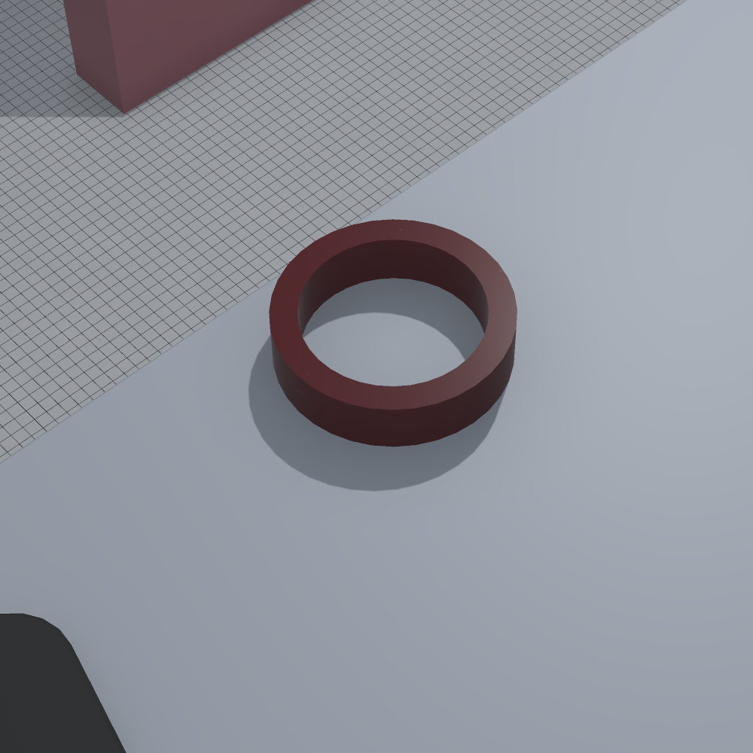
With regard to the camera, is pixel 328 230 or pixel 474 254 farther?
pixel 328 230

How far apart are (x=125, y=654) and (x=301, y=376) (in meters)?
0.128

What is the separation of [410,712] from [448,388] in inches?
5.10

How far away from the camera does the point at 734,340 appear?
781mm

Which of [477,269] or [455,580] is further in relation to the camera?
[477,269]

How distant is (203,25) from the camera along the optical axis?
1.750 metres

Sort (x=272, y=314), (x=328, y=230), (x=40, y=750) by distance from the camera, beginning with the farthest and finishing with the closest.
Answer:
1. (x=328, y=230)
2. (x=272, y=314)
3. (x=40, y=750)

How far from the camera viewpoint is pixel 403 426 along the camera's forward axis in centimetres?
74.1

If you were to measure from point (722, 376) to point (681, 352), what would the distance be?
20 mm

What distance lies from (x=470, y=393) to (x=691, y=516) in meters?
0.096

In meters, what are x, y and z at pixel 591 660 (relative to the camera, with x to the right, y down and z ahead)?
(0.077, 0.102, 0.691)

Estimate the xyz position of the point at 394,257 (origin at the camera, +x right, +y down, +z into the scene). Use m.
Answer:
(0.007, -0.049, 0.795)

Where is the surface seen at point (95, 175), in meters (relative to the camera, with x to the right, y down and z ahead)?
(-0.250, -0.179, 1.706)

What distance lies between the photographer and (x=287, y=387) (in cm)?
76.0

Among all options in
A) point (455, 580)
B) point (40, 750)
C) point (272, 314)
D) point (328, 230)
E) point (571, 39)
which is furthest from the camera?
point (571, 39)

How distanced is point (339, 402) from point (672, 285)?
0.159m

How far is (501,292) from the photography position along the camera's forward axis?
76.7 cm

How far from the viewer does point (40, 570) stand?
71.8 centimetres

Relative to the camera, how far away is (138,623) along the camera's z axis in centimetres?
70.3

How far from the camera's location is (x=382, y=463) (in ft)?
2.448

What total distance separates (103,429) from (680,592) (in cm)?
23.3

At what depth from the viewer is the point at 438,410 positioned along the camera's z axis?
2.419 ft
